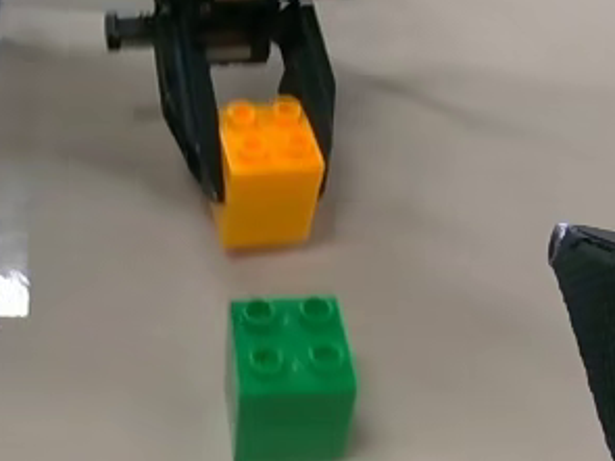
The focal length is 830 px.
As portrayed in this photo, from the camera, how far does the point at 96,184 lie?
0.302 m

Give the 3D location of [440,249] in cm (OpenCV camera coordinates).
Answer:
(4.5, 0.6, 29.3)

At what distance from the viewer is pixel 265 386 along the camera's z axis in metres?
0.204

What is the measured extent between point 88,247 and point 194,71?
71 millimetres

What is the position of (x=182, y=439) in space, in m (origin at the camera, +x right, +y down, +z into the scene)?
(-0.034, 0.057, 0.229)

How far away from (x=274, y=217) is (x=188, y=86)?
0.178 ft

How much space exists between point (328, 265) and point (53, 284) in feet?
0.300

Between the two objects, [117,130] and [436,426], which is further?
[117,130]

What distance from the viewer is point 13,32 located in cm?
37.2

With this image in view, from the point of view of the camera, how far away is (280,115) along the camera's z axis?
27.0 centimetres

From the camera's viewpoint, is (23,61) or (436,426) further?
(23,61)

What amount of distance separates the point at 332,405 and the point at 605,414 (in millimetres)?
116

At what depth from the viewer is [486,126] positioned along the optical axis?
348 millimetres

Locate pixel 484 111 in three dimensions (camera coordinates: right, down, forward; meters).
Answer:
(0.073, -0.051, 0.356)

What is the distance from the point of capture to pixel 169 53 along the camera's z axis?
286 millimetres

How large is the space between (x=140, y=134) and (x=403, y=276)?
12.0cm

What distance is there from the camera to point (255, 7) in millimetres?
296

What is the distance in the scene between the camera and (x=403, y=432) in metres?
0.239

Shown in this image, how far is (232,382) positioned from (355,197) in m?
0.112

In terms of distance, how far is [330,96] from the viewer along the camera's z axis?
0.296 metres
